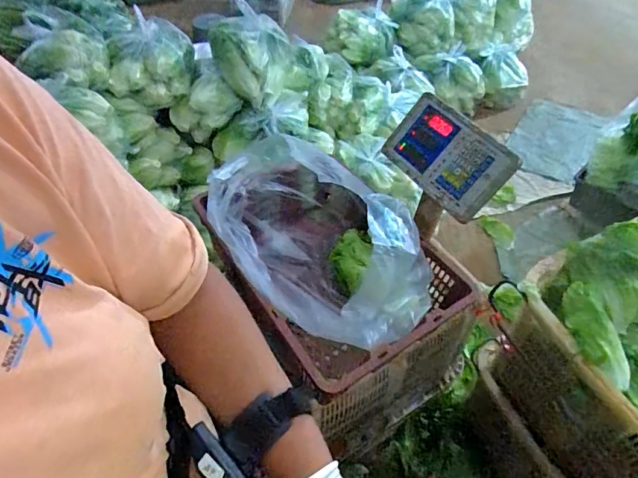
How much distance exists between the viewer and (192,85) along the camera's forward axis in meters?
1.400

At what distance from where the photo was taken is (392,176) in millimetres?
1558

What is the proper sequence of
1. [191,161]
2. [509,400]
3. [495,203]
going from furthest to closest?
[495,203] > [191,161] > [509,400]

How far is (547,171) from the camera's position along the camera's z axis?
2.207m

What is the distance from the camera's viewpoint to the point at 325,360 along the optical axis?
778 millimetres

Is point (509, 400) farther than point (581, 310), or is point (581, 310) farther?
point (509, 400)

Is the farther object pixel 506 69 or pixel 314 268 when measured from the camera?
pixel 506 69

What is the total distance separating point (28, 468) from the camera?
0.632ft

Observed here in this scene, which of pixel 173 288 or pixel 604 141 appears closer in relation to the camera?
pixel 173 288

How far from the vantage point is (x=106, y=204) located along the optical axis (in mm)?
274

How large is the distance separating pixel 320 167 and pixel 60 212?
1.774 feet

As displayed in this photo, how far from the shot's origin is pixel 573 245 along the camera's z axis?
2.835 feet

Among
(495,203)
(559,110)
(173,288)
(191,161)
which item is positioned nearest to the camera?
(173,288)

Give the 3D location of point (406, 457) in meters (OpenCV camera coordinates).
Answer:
(0.247, 0.620, 1.205)

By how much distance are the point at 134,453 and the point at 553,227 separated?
1.855 m

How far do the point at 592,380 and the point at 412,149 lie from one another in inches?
20.09

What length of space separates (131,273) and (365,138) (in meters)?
1.510

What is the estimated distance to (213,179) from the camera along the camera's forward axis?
729 millimetres

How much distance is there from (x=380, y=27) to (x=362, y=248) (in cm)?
175.7

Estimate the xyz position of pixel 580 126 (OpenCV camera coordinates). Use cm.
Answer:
(128.5, -55.3, 209.3)

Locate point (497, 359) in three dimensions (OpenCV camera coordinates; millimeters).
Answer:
(431, 293, 1030)

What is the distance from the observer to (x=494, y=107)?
2.407 m

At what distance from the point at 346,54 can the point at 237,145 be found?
100.6 cm
